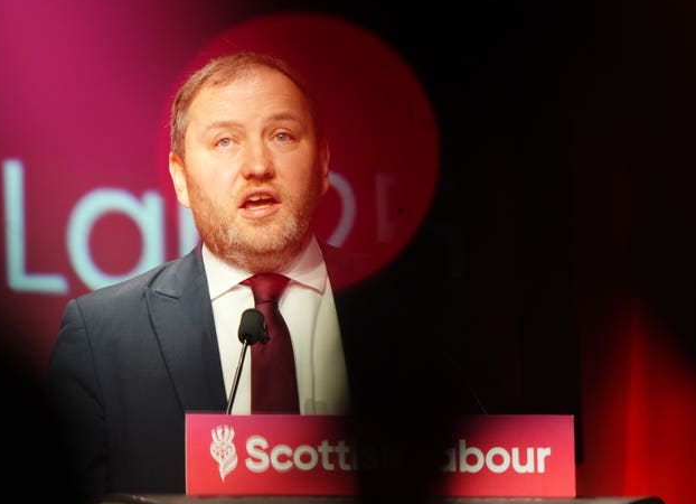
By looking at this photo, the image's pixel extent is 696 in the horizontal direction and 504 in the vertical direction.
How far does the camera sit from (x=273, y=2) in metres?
6.75

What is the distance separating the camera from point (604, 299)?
22.9 ft

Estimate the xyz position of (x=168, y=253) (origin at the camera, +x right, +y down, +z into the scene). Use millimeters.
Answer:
(-592, 6, 6503)

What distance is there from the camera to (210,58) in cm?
659

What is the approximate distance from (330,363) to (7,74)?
1423 mm

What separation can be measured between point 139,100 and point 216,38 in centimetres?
34

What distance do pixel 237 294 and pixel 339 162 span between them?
584 mm

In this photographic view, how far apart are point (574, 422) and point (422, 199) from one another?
0.93 m

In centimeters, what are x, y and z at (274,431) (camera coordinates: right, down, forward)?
(-23, 57, 623)

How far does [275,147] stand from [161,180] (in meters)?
0.40

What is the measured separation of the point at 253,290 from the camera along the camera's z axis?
6.52 m

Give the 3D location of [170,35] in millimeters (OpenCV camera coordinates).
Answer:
(-594, -725, 6605)

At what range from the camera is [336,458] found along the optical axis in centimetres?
630

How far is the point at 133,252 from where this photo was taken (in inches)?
255

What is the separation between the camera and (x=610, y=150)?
23.0ft

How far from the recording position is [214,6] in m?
6.68

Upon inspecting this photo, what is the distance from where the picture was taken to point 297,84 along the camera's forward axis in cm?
662

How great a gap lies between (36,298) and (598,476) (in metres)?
2.01
